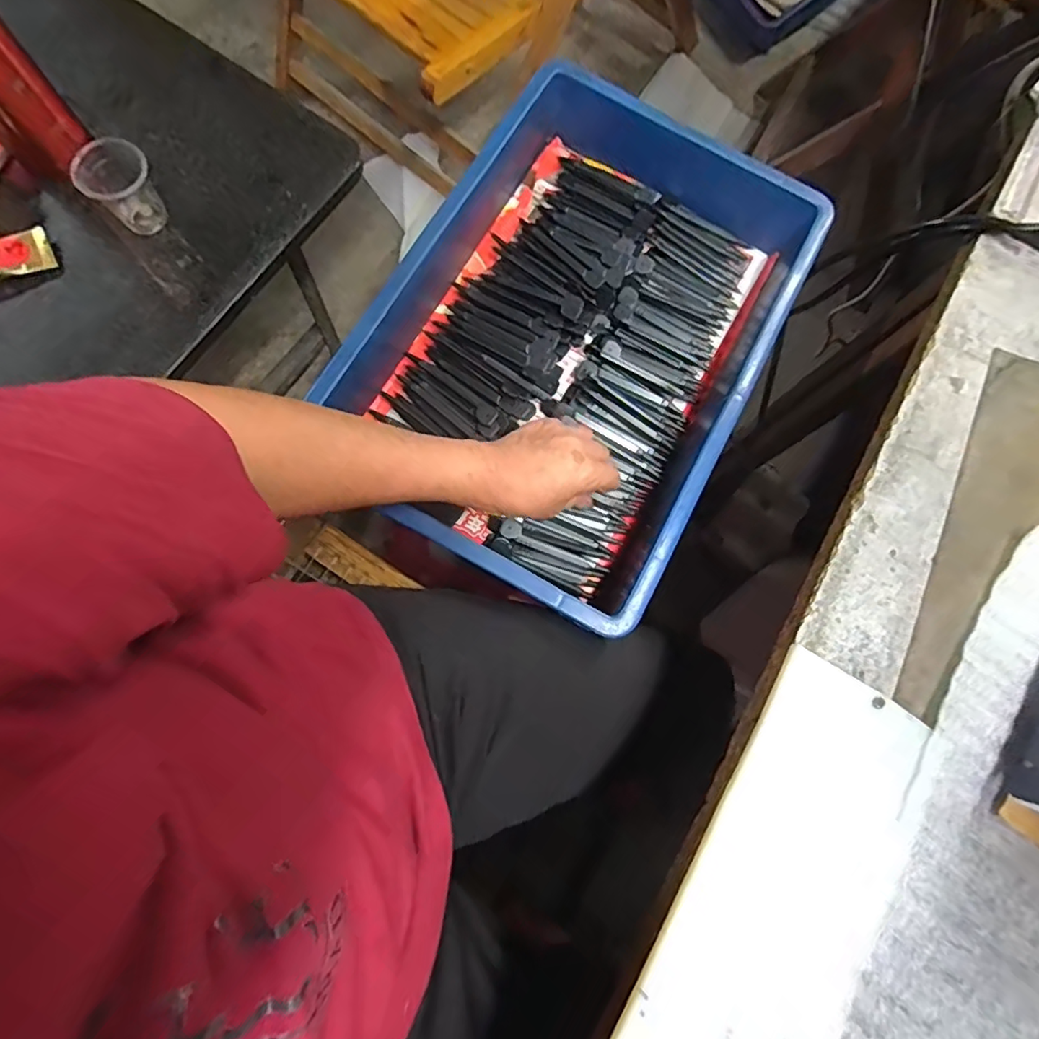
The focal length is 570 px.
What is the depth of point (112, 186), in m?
0.424
